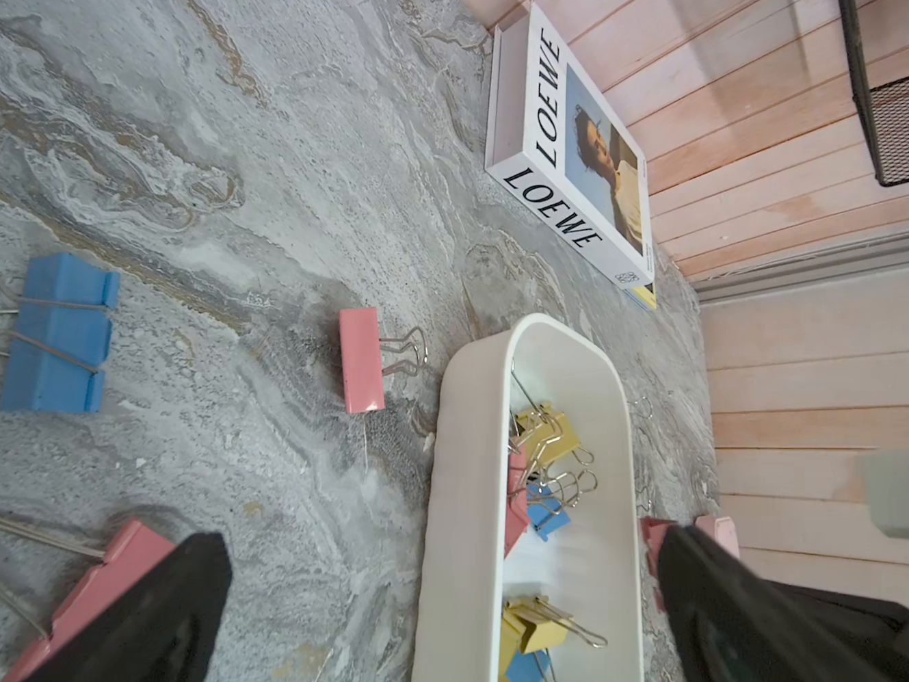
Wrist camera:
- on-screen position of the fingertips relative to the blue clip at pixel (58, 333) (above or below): Below.
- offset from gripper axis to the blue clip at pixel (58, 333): Left: 130mm, up: 4mm.
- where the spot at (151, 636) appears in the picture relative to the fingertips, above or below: Below.
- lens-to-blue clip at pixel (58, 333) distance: 155mm.
